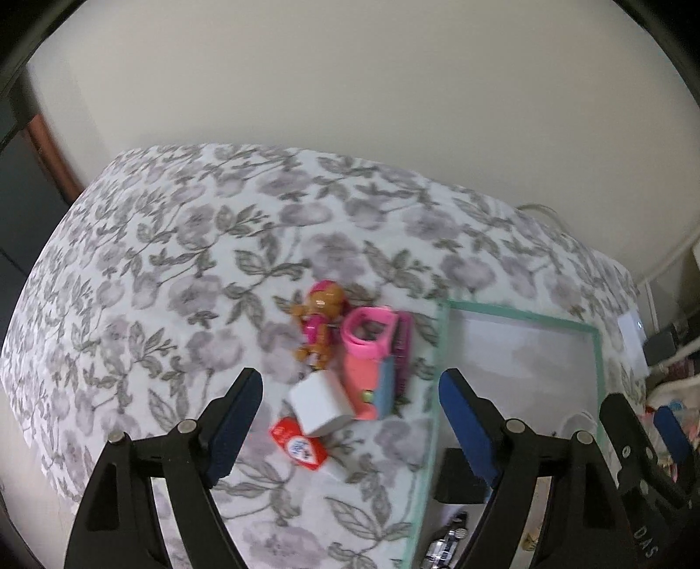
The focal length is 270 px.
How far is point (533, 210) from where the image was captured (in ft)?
1.201

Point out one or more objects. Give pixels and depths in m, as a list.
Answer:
- glossy plastic figurine [317, 324]: 0.223 m
- floral bed [175, 263]: 0.290 m
- white block [320, 405]: 0.193 m

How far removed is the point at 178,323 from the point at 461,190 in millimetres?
417

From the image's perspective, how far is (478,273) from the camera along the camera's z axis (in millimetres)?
290

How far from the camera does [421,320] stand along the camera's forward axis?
26.5 cm

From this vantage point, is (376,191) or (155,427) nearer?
(155,427)

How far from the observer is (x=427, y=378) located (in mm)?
240

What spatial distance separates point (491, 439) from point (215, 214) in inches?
15.03

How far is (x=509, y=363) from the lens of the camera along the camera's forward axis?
242 mm

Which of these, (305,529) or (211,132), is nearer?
(305,529)

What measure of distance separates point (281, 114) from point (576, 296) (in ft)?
1.776

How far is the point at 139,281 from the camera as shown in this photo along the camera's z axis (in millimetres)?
277

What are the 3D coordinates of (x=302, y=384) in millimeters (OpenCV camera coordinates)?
(-38, 68, 210)

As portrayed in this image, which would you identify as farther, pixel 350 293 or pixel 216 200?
pixel 216 200

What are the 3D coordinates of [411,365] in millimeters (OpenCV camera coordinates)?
(60, 61, 245)

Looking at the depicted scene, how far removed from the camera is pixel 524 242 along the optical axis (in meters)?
0.317

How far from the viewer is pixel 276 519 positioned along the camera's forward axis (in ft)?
0.576

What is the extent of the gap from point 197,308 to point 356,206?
8.98 inches
